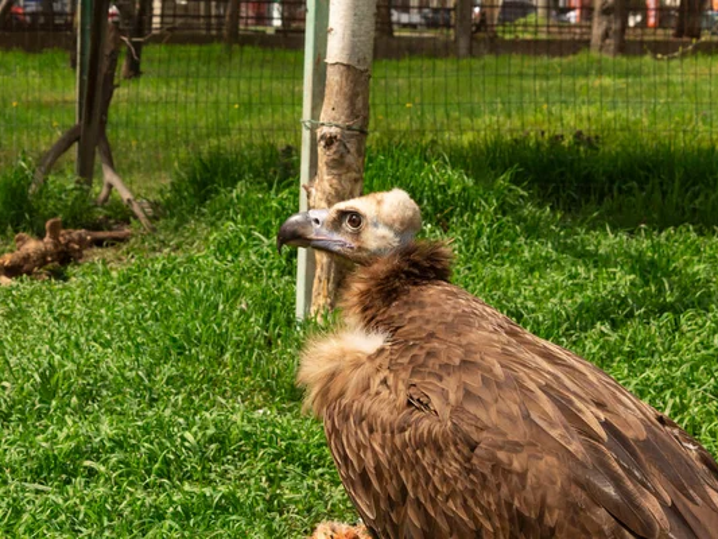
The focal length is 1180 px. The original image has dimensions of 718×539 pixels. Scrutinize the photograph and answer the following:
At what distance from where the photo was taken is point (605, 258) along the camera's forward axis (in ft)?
21.3

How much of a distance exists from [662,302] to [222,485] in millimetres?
2572

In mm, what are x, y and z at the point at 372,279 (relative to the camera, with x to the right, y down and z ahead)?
(45, 33, 3903)

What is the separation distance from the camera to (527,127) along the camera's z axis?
9.77 m

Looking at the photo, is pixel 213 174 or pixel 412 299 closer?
pixel 412 299

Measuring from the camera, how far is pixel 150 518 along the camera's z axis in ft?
13.3

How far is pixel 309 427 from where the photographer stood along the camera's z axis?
184 inches

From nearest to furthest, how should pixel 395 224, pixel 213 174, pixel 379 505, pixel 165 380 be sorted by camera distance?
pixel 379 505
pixel 395 224
pixel 165 380
pixel 213 174

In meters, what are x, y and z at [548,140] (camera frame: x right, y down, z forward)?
(1.32, -0.90, 8.23)

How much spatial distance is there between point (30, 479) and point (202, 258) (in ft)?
7.98

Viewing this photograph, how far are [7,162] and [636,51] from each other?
39.8ft

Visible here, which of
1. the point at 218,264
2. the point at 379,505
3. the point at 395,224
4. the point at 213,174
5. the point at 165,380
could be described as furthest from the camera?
the point at 213,174

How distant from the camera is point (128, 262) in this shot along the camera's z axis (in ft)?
23.3

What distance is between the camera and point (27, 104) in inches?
423

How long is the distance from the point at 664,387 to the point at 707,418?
273mm

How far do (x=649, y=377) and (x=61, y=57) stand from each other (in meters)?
9.58

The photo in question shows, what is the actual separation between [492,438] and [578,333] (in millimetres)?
2522

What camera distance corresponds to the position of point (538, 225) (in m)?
7.02

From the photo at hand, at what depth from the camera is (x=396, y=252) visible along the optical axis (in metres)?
3.95

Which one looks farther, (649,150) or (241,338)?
(649,150)

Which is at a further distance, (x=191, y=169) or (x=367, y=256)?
(x=191, y=169)

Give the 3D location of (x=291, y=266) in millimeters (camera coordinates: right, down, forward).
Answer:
(-361, -18, 6318)

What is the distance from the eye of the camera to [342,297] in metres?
4.01
